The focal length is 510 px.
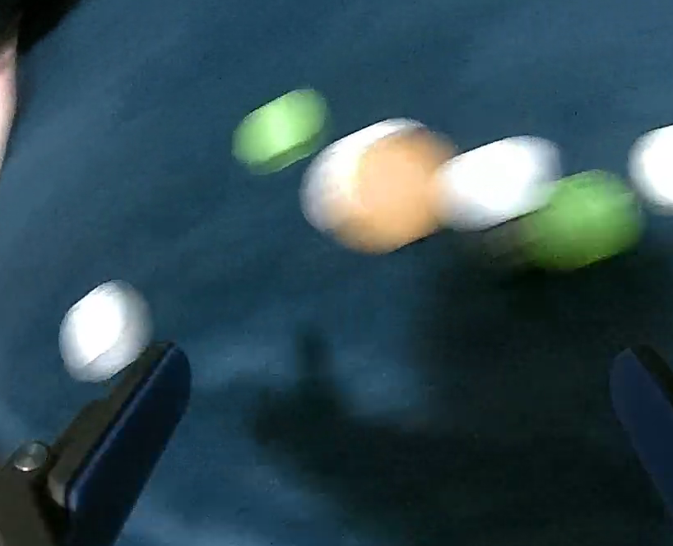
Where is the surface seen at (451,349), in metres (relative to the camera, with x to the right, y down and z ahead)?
(0.039, 0.027, 0.172)

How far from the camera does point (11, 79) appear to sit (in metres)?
0.35

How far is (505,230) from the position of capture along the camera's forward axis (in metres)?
0.16

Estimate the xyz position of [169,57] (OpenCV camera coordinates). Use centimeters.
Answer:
(-10.0, -12.2, 26.6)

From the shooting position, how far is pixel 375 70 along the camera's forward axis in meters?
0.21

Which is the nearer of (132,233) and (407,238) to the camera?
(407,238)

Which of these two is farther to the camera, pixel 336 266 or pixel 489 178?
pixel 336 266

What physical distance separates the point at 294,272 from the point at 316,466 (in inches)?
3.03

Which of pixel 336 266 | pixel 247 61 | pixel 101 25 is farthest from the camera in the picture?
pixel 101 25

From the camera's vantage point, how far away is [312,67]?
0.727 feet

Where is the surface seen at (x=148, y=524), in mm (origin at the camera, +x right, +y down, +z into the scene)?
(-92, 122, 211)

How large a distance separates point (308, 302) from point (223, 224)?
5.7 cm

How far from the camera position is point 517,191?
0.16m

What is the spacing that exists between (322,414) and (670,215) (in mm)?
145

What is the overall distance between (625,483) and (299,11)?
0.25m

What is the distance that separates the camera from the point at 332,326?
19.2cm

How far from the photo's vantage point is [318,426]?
0.18 metres

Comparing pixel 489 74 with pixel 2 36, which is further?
pixel 2 36

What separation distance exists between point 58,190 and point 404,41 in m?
0.23

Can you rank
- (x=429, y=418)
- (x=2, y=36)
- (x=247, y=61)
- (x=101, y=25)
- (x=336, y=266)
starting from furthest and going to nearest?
(x=2, y=36) > (x=101, y=25) > (x=247, y=61) > (x=336, y=266) > (x=429, y=418)

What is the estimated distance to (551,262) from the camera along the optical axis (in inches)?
6.10

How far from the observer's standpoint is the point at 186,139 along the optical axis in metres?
0.24

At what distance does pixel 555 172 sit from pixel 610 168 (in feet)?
0.07
